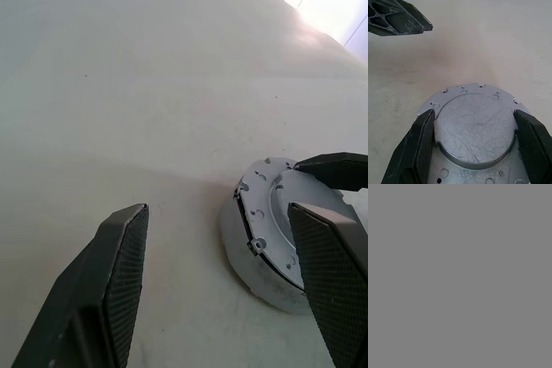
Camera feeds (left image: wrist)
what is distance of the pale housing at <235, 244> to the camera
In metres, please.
0.159 m
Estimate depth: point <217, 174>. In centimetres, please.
22.5 cm
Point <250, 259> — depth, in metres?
0.149 m
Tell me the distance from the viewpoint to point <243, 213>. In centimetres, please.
15.8 cm
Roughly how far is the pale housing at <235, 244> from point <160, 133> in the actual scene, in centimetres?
11.4 cm
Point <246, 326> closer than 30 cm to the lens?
yes
